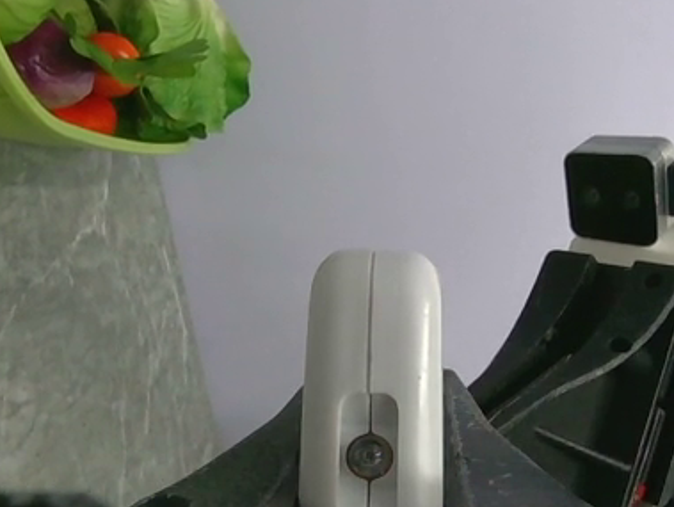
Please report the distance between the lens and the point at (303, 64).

around 84.7 cm

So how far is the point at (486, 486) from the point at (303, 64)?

around 80.7 cm

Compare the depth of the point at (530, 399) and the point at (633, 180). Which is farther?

the point at (633, 180)

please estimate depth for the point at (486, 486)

around 8.2 cm

